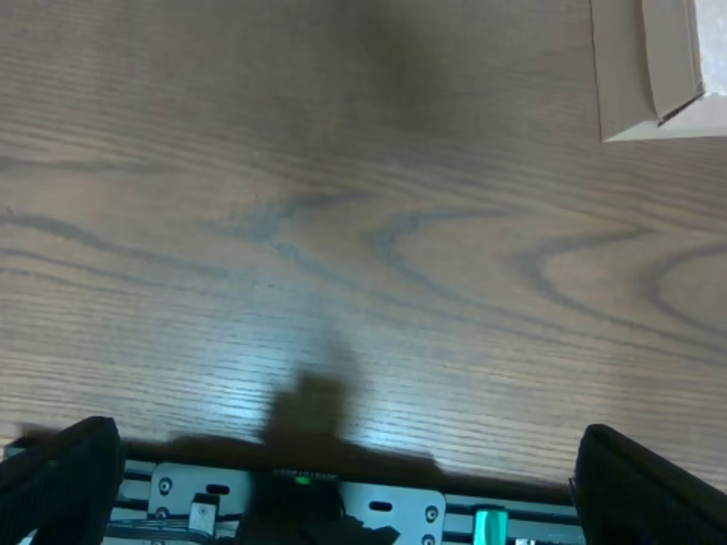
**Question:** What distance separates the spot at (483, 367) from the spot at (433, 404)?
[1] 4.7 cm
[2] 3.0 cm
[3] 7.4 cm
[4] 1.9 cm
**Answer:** [1] 4.7 cm

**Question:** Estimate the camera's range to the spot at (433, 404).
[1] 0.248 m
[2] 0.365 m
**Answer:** [2] 0.365 m

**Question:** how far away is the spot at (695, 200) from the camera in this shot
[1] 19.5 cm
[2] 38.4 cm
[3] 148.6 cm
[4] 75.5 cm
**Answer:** [2] 38.4 cm

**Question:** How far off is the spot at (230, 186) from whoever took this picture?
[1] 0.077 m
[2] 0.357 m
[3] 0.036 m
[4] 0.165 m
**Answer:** [2] 0.357 m

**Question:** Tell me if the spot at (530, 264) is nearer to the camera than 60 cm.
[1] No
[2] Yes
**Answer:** [2] Yes

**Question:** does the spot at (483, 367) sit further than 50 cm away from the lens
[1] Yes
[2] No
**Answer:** [2] No

